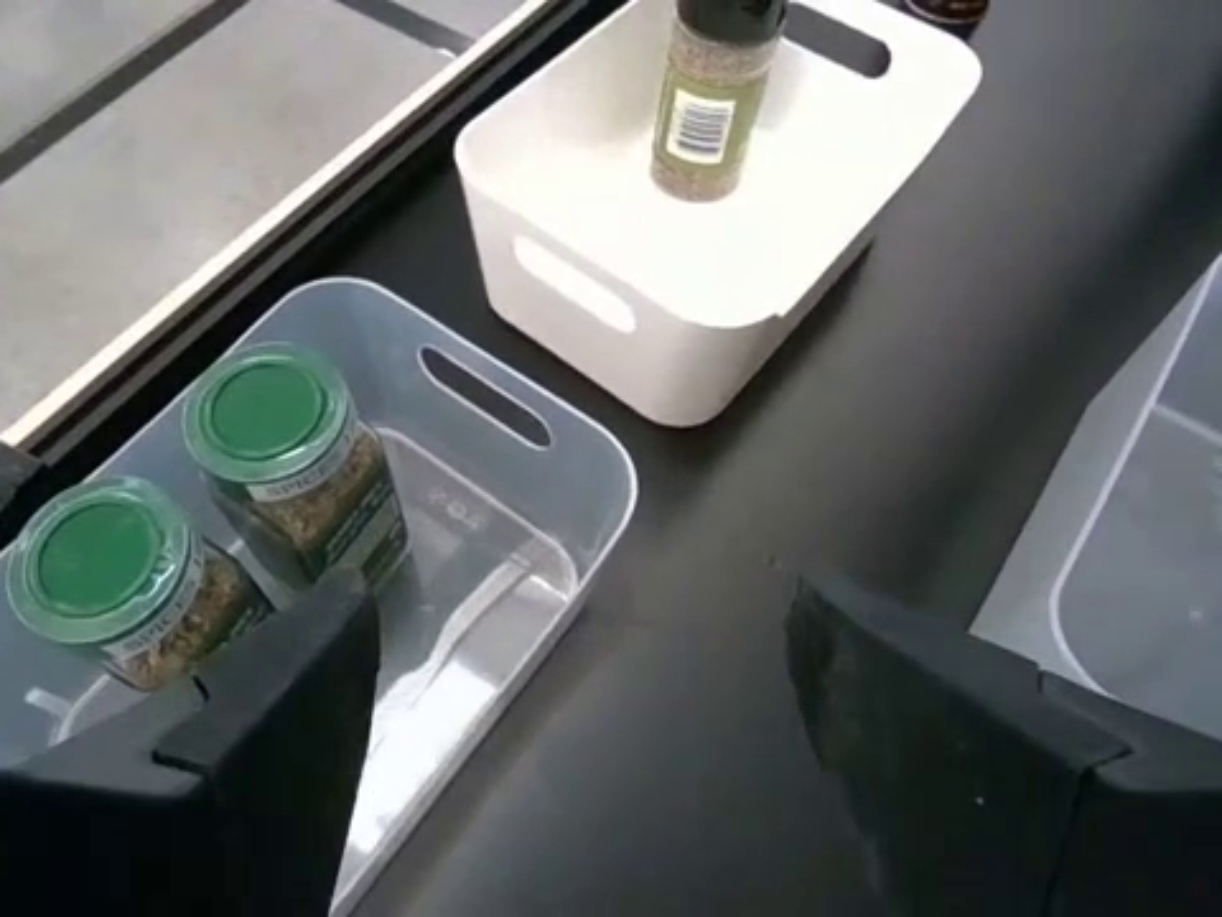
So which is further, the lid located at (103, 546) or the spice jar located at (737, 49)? spice jar
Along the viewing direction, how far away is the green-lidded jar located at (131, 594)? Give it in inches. 7.8
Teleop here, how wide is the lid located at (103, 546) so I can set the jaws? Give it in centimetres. 4.3
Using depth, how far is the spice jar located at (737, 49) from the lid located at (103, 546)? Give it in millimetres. 302
